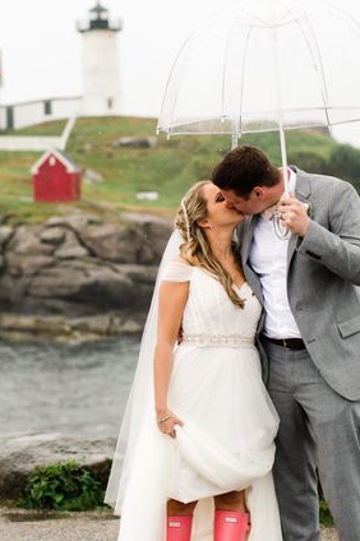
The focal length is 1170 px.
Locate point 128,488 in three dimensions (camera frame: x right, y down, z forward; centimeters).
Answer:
(-19, 80, 438)

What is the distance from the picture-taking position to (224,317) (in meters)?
4.29

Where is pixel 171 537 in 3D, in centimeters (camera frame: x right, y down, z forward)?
(-3, 97, 432)

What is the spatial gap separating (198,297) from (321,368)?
0.51m

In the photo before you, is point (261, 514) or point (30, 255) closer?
point (261, 514)

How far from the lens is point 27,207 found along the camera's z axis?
77.7 meters

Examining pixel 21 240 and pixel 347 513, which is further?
pixel 21 240

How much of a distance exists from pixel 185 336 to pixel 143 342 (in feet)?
1.07

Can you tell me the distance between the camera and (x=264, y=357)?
4.38 metres

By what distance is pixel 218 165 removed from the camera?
13.3 ft

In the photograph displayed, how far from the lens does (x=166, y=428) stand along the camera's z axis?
431cm

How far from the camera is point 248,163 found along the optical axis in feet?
13.1

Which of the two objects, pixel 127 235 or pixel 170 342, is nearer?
pixel 170 342

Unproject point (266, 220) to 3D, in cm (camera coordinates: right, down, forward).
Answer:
(32, -18, 428)

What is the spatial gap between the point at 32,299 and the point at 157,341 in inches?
2685

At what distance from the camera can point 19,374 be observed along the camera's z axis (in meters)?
70.2

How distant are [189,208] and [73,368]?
67813 mm

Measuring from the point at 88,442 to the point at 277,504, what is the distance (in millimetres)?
2675

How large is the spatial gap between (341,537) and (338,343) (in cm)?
69

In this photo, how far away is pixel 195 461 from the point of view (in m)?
4.25

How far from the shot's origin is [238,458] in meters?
4.27
